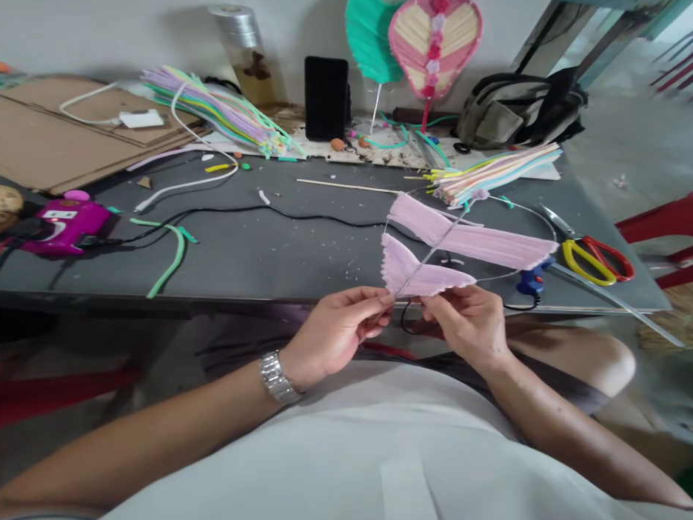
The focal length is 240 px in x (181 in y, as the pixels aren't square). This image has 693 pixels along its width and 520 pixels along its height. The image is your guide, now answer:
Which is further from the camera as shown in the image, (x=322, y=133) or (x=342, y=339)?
(x=322, y=133)

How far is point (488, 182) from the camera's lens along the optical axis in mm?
403

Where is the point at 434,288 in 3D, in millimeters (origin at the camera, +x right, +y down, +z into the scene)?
(87, 37, 230)

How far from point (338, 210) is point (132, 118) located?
418mm

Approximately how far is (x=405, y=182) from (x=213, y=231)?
1.128 feet

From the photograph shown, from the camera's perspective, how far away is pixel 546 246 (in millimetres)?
173

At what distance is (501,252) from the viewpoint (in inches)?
7.47

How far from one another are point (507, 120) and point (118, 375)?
4.769ft

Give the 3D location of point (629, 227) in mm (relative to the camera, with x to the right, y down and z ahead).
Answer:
(1650, -254, 1243)

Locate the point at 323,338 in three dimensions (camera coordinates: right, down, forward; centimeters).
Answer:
(-1.9, 9.3, 22.0)

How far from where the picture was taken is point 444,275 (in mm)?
224

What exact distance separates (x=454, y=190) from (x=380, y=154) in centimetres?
18.6

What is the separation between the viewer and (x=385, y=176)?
0.453 m

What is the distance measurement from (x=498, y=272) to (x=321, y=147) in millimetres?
449

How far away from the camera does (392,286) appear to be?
0.256 meters

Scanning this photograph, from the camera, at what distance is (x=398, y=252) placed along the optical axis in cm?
25.6

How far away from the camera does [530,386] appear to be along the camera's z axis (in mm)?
208

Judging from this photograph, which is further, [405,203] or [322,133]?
[322,133]

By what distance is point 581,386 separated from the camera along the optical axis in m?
0.311

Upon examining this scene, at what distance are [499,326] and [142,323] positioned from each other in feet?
3.371
